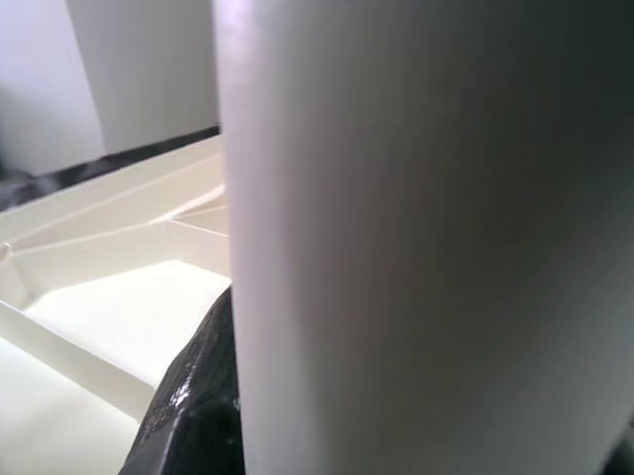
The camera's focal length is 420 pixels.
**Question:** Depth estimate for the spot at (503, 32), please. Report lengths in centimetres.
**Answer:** 4.2

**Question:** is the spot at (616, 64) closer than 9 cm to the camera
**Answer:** Yes

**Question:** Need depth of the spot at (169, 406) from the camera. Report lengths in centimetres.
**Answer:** 6.2

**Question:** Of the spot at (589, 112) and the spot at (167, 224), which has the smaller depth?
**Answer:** spot at (589, 112)

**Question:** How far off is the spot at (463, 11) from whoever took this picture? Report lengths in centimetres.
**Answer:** 4.2

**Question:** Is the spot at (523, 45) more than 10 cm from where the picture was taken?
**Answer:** No

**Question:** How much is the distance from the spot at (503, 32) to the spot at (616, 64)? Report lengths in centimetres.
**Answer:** 1.2

